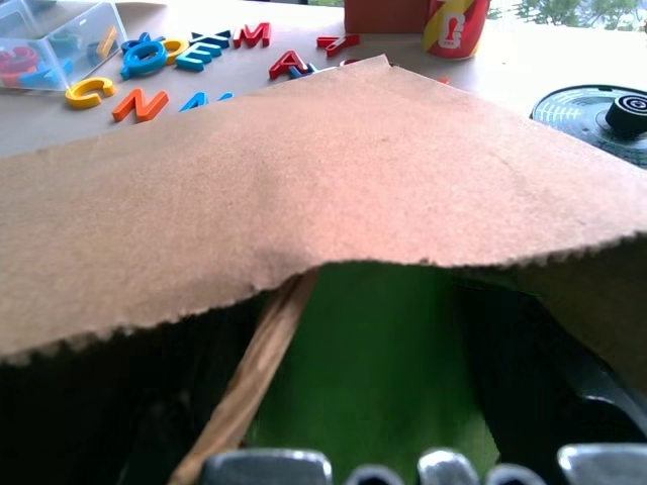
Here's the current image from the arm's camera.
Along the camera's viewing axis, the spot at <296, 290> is 2.4 inches out.
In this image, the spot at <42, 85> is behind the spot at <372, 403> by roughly 10.4 inches.
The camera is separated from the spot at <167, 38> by 17.0 inches.
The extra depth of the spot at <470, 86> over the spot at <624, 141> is 2.9 inches.
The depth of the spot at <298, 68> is 14.1 inches.
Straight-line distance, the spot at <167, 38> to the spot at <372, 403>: 18.4 inches.
